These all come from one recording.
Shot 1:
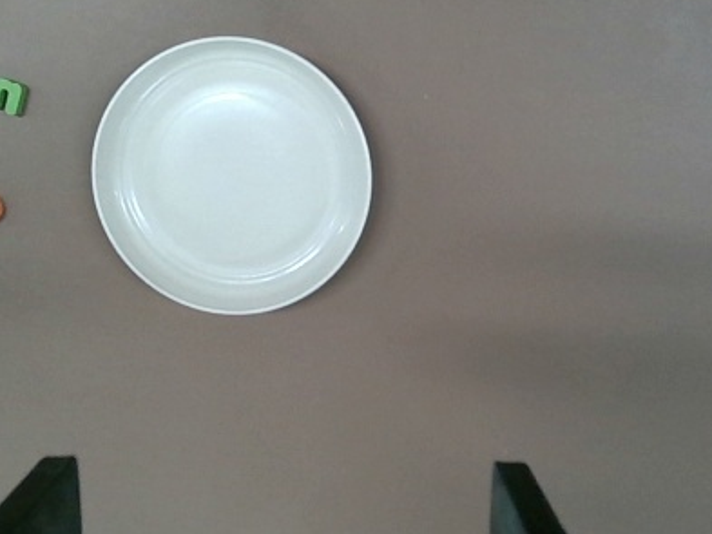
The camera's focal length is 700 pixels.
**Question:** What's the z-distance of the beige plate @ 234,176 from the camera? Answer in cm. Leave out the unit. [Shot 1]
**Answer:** 50.9

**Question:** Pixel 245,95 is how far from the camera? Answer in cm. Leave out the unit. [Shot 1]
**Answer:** 49.3

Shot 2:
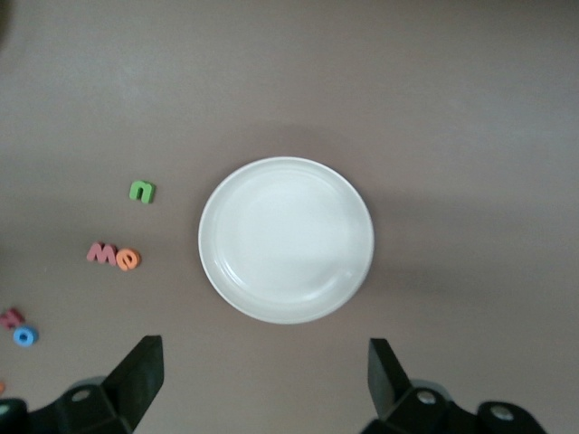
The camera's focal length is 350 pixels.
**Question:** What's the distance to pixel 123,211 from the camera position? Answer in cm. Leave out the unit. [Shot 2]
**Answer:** 41.6

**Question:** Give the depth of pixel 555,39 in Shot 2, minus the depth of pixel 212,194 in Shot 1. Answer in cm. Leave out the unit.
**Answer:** -13.9

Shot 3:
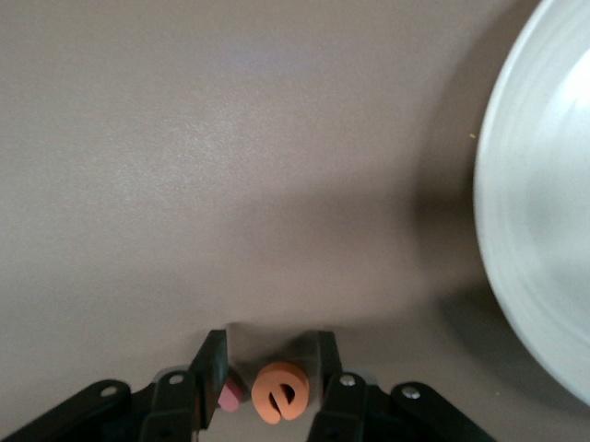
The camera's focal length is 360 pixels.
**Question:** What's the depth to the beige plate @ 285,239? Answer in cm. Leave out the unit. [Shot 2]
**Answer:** 41.9

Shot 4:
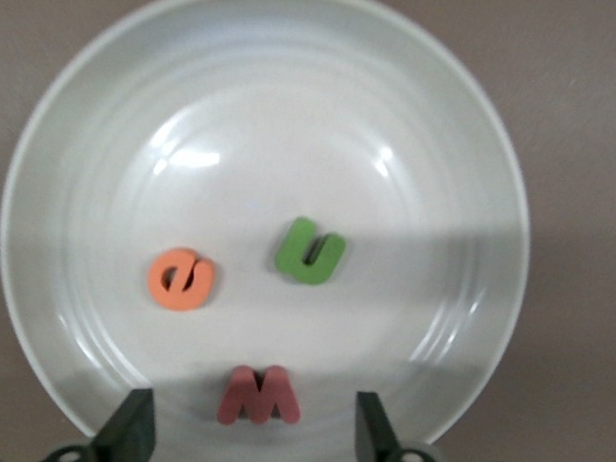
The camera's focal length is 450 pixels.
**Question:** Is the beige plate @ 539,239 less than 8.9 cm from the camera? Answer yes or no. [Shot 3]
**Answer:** no

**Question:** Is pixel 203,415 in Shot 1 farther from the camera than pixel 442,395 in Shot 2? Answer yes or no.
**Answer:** yes

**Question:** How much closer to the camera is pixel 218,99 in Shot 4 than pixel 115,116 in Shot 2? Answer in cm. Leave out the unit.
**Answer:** 21.2

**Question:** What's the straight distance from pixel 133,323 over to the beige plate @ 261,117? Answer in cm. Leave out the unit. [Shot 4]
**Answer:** 10.1

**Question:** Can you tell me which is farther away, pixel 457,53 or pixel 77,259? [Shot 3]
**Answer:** pixel 77,259

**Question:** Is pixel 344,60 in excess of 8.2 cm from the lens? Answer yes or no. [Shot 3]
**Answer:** yes

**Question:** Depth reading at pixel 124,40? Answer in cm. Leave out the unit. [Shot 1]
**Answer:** 48.8

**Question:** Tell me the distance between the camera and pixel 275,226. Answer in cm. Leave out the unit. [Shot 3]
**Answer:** 15.7

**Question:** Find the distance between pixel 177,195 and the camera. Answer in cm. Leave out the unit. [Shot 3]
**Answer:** 15.9

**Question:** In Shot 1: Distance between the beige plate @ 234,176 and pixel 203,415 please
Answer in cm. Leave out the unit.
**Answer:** 19.7

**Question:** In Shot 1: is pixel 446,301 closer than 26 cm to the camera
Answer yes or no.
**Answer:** no

